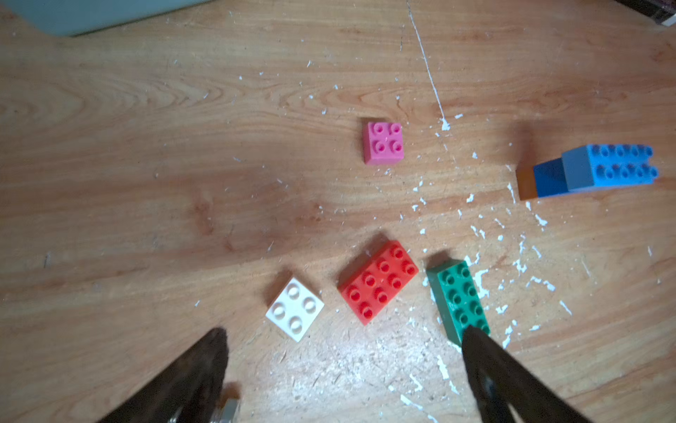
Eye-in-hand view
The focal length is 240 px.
- with the white square at column 294, row 310 stationary, does the gripper need to move left to line up with it?
(1) No
(2) Yes
- 2
- To bring the white square at column 294, row 310 to the green brick at column 451, row 282, is the motion to the right or to the left in the image?
(1) right
(2) left
- 1
- quick one: gripper goes right, does it move toward the light blue brick at column 599, row 166?
(1) Yes
(2) No
- 1
- Would the pink square at column 383, row 138 be too far away for the gripper fingertips to reach if they can move at most 80 mm in a straight line?
(1) No
(2) Yes
- 2
